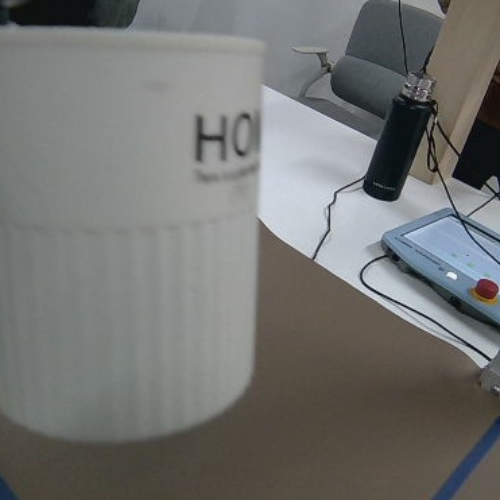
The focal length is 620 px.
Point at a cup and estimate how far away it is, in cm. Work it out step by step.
Pixel: (112, 142)
Edges: (96, 439), (104, 30)
Size in the image = √((104 - 96)² + (439 - 30)²) = 409 px
Real size ≈ 10.4 cm
Distance from the camera = focal length · real size / size in the image = 620 · 10.4 / 409 = 15.8 cm
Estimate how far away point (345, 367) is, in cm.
55.4
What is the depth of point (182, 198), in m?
0.16
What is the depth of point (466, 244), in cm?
97.4
